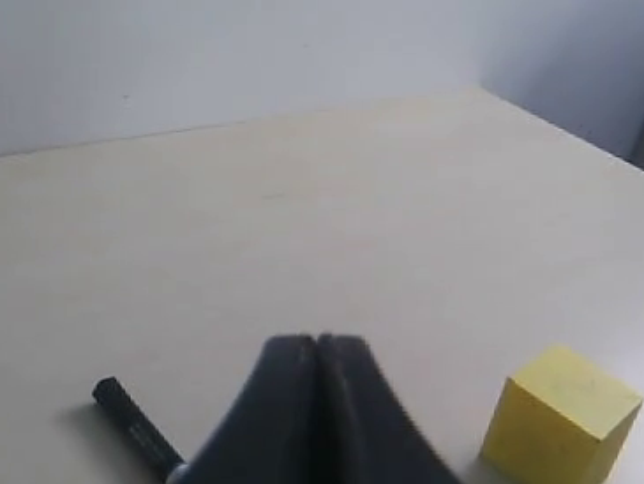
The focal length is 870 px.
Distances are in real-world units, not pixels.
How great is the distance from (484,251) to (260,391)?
2.142ft

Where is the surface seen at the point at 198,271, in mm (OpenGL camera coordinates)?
(-90, -21, -633)

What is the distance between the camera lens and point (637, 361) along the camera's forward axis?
640 mm

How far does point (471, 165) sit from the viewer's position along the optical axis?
2.928 feet

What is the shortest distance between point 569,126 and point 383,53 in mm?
472

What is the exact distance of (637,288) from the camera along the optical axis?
733 mm

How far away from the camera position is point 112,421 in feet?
1.609

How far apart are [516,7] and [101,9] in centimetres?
56.7

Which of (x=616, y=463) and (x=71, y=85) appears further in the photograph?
(x=71, y=85)

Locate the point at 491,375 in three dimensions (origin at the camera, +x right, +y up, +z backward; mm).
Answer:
(113, -88, -593)

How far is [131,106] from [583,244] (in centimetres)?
42.4

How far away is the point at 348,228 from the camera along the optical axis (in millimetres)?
728

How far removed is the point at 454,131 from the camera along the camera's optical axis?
3.151ft

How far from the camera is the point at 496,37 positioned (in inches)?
42.28

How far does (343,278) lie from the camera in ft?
2.165

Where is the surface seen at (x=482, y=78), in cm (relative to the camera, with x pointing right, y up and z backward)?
(20.6, 20.9, -110.2)

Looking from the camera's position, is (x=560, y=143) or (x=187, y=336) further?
(x=560, y=143)

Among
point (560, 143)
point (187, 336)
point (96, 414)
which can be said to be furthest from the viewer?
point (560, 143)

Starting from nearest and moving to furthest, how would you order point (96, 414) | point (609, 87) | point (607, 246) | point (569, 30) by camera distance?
point (96, 414) → point (607, 246) → point (569, 30) → point (609, 87)

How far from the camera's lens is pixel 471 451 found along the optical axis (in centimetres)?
52.7

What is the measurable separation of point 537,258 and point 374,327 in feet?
0.664

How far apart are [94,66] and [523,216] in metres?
0.409

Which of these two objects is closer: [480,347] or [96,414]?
[96,414]
